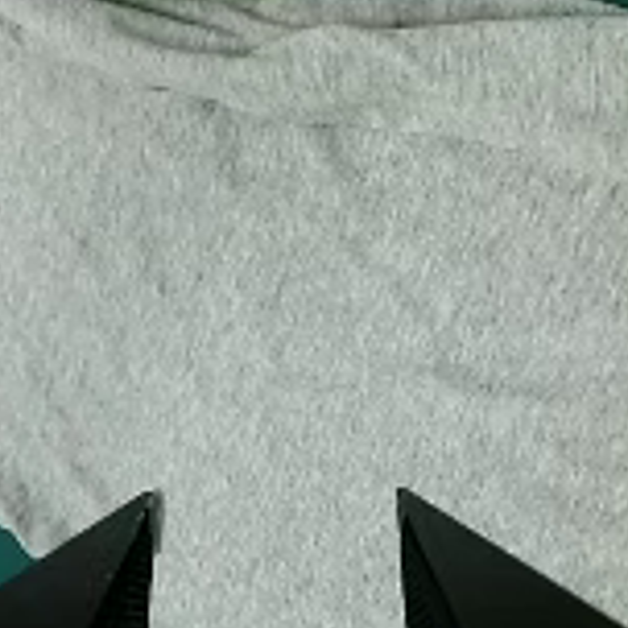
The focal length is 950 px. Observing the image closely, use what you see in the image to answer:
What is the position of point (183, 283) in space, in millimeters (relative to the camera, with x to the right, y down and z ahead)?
(-56, -14, 409)

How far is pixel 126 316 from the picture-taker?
1.397 feet

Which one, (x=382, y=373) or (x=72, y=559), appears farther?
(x=382, y=373)

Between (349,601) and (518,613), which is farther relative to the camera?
(349,601)

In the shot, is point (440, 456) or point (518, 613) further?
point (440, 456)

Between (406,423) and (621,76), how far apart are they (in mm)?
141

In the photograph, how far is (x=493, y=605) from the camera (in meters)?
0.119

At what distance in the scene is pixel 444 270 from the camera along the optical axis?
356 mm

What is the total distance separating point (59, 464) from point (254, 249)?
0.153m

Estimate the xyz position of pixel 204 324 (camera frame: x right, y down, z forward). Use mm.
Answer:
(-47, 4, 405)

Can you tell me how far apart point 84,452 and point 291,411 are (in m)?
0.118

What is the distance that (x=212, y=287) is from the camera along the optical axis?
40.2 centimetres

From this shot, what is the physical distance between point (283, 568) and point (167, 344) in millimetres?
109

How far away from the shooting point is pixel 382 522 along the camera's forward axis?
14.82 inches

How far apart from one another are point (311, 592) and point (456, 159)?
18.4 cm

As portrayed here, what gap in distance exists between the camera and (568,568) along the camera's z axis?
341mm

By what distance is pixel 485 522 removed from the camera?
35.4 cm

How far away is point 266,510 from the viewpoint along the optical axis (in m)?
0.397

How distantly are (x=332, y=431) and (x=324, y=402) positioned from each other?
0.012 m

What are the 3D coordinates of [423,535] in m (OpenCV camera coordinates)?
(0.017, 0.034, 0.144)

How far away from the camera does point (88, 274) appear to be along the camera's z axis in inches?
17.07
